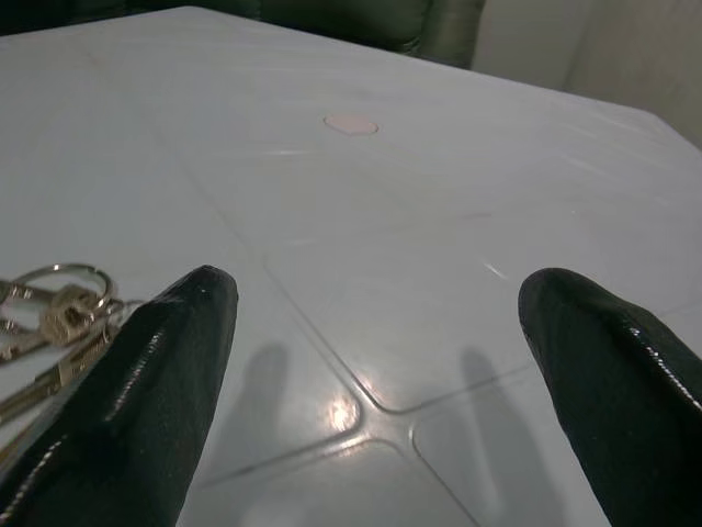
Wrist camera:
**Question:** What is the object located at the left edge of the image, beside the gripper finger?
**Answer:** It is a bunch of metal keys on a ring.

**Question:** camera to pixel [374, 113] distance pls
**Answer:** Around 40.7 cm

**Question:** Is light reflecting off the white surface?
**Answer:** Yes, it is.

**Question:** distance from the keys at [51, 320] to pixel [333, 481]?
**Answer:** Around 11.6 cm

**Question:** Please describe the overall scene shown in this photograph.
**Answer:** Two dark gripper fingers extend over a glossy white surface marked with grooved lines and a pale pinkish spot. A bunch of keys on a metal ring lies at the left, partly hidden by one finger. Something dark green and a pale wall are visible in the background.

**Question:** Estimate depth: the keys at [51, 320].
**Answer:** Around 16.1 cm

